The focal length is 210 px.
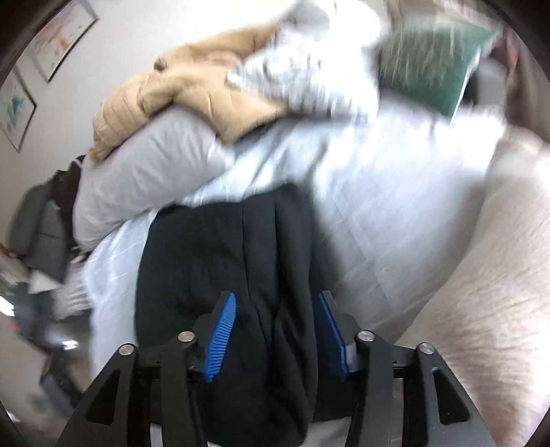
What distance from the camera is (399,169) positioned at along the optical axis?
26.2cm

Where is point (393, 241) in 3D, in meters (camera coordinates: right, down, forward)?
(0.133, 0.002, 0.215)

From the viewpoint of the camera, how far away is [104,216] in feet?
1.779

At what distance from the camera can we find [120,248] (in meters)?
0.520

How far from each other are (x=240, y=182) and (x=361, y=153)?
0.834 ft

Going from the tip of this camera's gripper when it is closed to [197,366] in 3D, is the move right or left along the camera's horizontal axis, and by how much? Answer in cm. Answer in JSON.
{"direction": "left", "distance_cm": 3.1}

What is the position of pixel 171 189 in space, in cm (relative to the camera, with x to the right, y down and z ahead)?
(-26.8, -12.7, 48.6)

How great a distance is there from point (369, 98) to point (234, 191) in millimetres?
376

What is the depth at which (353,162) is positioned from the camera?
305mm

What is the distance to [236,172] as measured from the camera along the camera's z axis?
18.24 inches

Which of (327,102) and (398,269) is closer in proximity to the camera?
(398,269)

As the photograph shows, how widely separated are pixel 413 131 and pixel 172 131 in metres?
0.506

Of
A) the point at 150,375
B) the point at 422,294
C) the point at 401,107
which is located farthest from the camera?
the point at 401,107

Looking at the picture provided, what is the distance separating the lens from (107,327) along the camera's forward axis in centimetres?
40.7

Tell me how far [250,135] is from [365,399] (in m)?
0.585

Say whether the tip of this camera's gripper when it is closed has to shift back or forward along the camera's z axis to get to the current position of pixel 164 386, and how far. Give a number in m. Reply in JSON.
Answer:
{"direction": "back", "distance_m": 0.080}

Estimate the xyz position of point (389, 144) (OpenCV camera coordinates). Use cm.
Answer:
(19.3, -16.2, 29.7)

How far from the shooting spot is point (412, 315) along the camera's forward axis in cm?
17.0

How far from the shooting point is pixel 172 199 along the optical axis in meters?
0.513

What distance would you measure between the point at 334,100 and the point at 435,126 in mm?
220

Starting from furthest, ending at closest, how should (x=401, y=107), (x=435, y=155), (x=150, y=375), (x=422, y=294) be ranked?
(x=401, y=107)
(x=435, y=155)
(x=422, y=294)
(x=150, y=375)

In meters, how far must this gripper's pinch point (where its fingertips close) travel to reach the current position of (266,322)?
0.121

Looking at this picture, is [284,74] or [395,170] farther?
[284,74]

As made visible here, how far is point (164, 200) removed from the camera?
511 mm

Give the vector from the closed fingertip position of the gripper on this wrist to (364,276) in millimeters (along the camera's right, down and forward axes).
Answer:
(97, 5, 88)

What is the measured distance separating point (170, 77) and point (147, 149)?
0.620 ft
